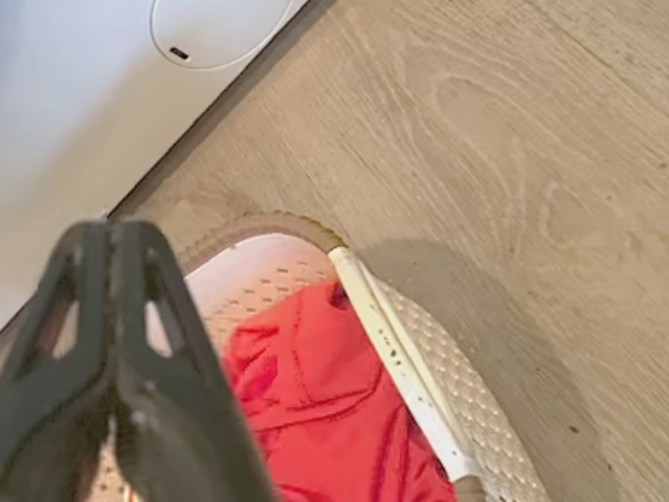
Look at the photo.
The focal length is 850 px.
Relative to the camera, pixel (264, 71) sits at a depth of 69.3 cm.
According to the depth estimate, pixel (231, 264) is 49.3 cm from the camera.
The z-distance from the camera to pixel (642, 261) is 51.0 cm.
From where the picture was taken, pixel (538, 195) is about 54.8 cm away.
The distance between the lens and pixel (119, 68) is 60.2 cm.
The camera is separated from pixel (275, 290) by 50.9 cm.
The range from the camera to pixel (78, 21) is 55.2 cm.
